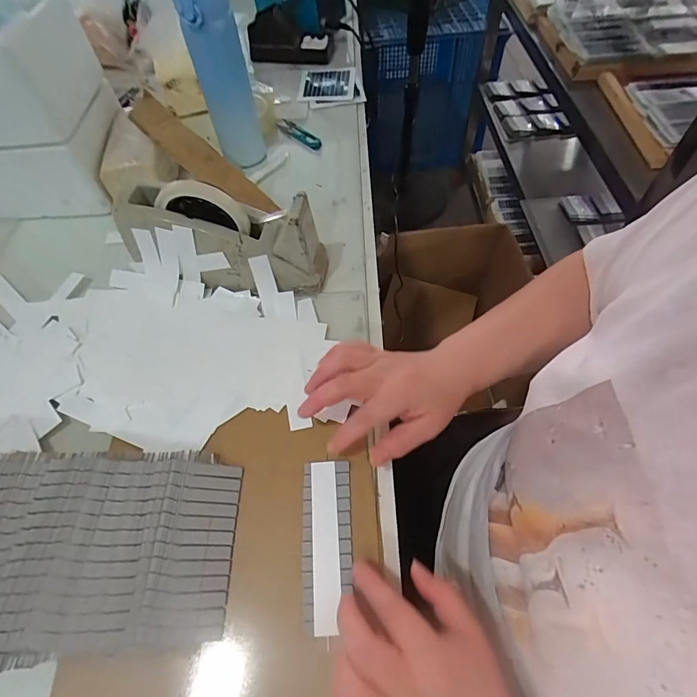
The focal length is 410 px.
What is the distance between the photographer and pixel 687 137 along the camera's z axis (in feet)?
1.803

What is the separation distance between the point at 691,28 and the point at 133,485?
132.8 centimetres

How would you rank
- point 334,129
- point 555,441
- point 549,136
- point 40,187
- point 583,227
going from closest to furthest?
point 555,441
point 40,187
point 334,129
point 583,227
point 549,136

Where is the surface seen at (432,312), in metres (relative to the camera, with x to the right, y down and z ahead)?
(0.218, -0.093, 1.051)

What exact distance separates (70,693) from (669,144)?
1020mm

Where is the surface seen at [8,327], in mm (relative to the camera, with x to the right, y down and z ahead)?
(-389, -24, 466)

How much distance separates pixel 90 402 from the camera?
1.315ft

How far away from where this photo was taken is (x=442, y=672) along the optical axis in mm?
254

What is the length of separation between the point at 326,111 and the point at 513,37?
1055mm

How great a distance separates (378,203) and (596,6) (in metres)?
0.799

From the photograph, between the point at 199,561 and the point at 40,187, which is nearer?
the point at 199,561

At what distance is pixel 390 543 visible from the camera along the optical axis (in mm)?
337

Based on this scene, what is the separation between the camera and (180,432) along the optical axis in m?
0.384

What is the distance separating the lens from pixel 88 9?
0.727 metres

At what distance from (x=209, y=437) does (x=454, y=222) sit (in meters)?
1.613

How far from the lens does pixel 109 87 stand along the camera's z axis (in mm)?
567

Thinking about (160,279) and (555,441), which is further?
(160,279)

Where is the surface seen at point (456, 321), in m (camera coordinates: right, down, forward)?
(0.288, -0.073, 1.087)

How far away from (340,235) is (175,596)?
0.415 meters

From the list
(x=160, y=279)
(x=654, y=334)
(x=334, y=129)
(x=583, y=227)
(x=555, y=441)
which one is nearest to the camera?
(x=654, y=334)

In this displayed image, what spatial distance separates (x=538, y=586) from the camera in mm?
263

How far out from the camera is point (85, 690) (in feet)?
0.905

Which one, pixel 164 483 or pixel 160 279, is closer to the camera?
pixel 164 483
